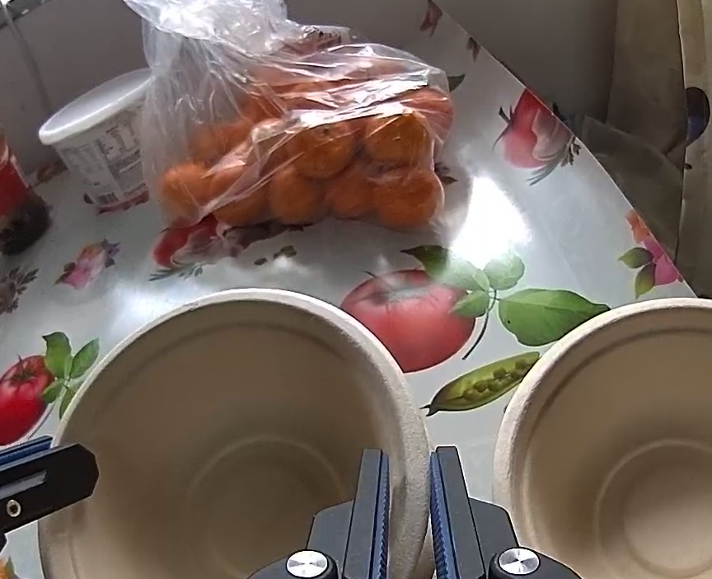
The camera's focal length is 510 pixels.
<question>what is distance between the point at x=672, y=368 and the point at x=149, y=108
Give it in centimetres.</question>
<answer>33 centimetres</answer>
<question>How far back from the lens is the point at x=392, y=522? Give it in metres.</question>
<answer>0.11 metres</answer>
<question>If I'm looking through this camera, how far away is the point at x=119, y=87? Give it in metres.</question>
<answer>0.38 metres</answer>
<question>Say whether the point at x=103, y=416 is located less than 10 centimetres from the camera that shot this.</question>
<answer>no</answer>
